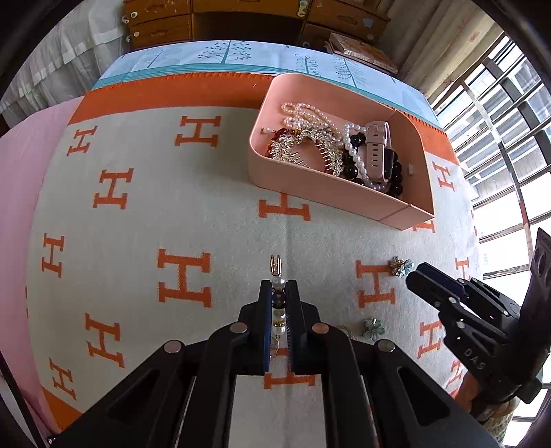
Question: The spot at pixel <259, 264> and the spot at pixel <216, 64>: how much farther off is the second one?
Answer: approx. 5.8 centimeters

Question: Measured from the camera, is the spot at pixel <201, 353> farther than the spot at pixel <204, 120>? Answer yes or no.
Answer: no

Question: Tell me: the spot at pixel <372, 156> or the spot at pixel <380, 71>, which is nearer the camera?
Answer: the spot at pixel <372, 156>

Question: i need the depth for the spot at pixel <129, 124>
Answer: approx. 18.1 centimeters

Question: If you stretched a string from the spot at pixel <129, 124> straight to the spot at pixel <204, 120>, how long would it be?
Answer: approx. 9.6 centimeters

